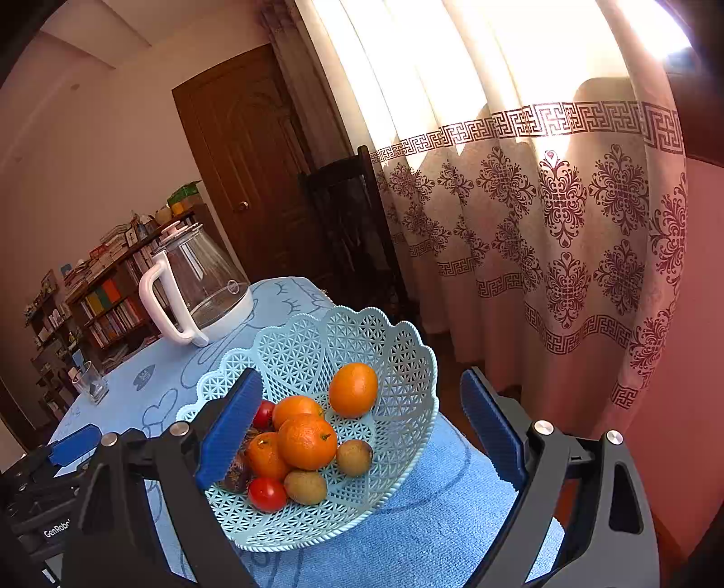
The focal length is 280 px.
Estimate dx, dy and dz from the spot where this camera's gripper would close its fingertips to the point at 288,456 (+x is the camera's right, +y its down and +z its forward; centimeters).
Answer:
(-4.6, 6.4, 2.1)

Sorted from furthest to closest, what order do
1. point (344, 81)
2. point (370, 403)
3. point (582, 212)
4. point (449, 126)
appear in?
point (344, 81) > point (449, 126) > point (582, 212) > point (370, 403)

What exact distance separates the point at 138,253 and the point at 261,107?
4.548 feet

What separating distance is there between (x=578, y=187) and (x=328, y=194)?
1094 millimetres

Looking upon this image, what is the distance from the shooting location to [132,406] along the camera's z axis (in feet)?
1.036

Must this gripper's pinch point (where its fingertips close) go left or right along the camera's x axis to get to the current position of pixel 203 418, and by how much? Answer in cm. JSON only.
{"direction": "left", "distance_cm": 5.3}

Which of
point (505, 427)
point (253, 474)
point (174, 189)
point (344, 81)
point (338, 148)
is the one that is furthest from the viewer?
point (174, 189)

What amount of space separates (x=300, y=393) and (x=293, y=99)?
1.773 metres

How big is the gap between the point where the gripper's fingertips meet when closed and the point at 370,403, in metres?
0.082

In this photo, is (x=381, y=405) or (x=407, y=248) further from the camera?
(x=407, y=248)

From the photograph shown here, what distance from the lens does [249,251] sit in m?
1.933

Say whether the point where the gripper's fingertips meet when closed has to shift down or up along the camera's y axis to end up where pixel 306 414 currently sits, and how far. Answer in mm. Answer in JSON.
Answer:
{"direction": "down", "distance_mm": 40}

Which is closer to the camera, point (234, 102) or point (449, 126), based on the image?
point (449, 126)

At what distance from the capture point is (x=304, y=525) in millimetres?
119

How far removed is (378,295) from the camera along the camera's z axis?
1.302m

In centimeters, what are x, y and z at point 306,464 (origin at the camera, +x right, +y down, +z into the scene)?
(-3.3, 10.4, 14.8)

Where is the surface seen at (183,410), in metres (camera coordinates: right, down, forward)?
(-0.156, 0.101, 0.196)

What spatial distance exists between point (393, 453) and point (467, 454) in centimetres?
4.8

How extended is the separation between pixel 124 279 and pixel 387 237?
6.448 feet

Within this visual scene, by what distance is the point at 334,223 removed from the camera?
130.0 centimetres

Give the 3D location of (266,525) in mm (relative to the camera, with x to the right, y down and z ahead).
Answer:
(-56, 140, 119)

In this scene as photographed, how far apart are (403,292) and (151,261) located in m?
1.760

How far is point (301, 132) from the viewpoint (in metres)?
1.723

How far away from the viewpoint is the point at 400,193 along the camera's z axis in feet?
3.267

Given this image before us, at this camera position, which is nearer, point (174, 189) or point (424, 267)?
point (424, 267)

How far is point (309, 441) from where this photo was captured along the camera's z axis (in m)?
0.150

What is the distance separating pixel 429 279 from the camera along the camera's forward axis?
43.04 inches
